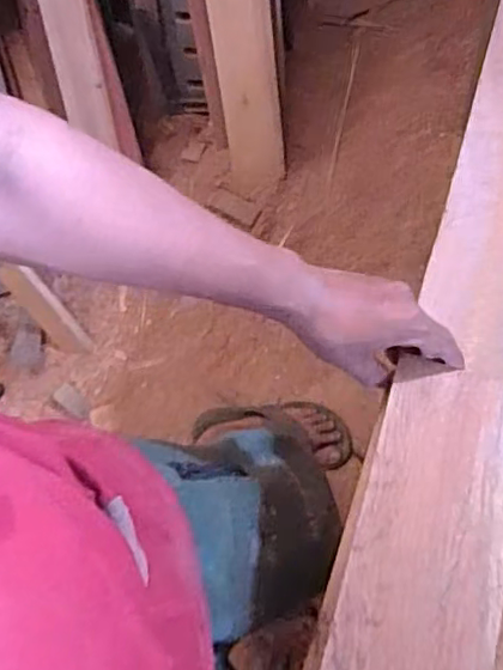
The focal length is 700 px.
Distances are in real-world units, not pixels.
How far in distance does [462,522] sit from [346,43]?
1.332m

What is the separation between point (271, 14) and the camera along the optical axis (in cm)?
135.7

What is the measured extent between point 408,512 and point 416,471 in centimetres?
2.8

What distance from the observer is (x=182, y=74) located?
5.007 ft

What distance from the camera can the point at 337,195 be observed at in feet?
5.052

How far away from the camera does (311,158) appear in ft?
5.095

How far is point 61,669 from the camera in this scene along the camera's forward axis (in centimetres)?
31.1

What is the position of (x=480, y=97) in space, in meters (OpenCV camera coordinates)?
(0.269, -0.280, 0.753)

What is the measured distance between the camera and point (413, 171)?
1490mm

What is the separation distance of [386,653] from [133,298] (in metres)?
1.070

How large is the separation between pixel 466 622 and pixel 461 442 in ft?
0.383

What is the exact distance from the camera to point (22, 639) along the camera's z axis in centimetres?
29.5

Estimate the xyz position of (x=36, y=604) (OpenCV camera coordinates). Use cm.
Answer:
(-7.7, 9.4, 30.9)

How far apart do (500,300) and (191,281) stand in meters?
0.369

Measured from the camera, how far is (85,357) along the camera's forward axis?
1507 millimetres

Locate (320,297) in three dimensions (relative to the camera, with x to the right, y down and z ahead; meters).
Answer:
(0.050, -0.031, 0.501)

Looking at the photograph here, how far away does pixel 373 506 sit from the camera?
21.46 inches
